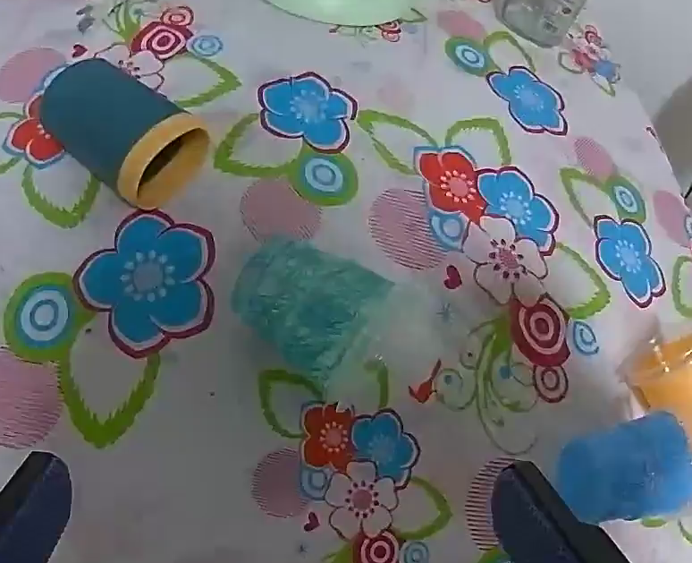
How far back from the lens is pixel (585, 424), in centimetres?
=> 34.2 cm
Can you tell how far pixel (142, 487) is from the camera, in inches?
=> 10.2 in
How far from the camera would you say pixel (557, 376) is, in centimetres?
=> 35.4 cm
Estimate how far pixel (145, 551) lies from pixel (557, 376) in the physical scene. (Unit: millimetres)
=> 280 mm
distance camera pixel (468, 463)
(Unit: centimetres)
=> 31.1 cm
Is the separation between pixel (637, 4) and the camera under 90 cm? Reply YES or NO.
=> YES
